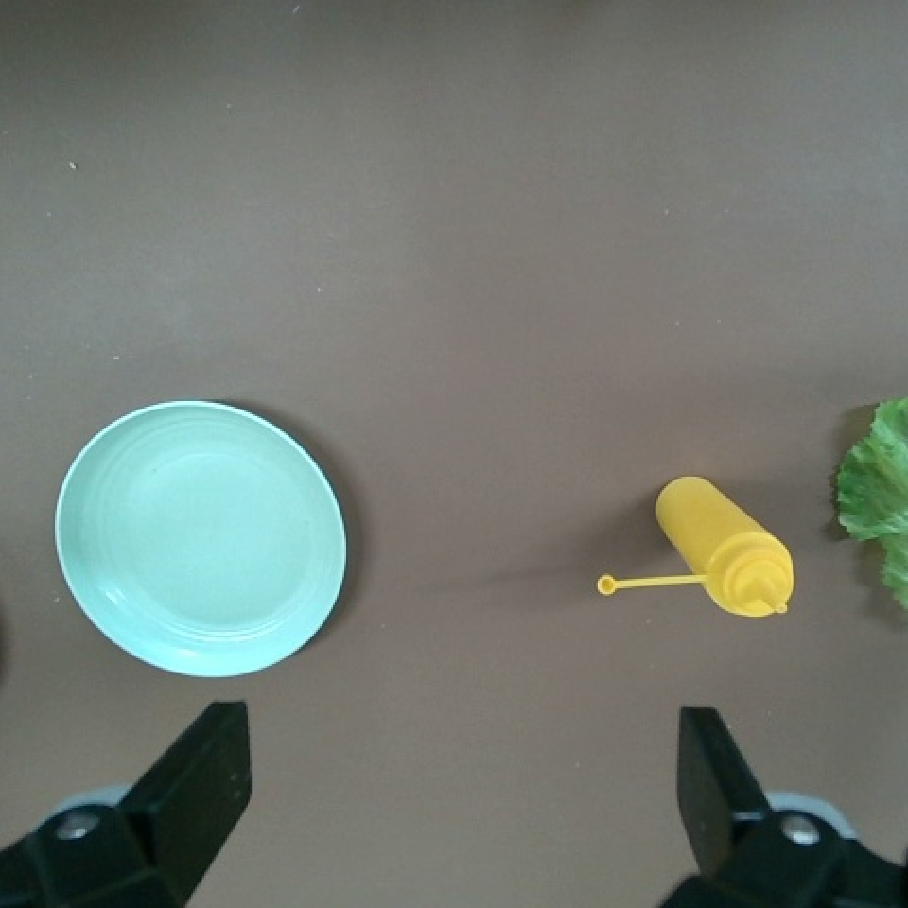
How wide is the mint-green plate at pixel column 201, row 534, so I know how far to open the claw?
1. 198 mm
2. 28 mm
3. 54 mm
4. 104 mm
1. 198 mm
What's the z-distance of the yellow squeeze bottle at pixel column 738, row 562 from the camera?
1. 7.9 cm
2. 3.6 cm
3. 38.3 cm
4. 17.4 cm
3. 38.3 cm
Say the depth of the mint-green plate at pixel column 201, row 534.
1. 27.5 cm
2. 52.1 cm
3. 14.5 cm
2. 52.1 cm
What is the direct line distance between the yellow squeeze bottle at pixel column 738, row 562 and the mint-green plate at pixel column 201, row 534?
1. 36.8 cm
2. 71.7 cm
1. 36.8 cm
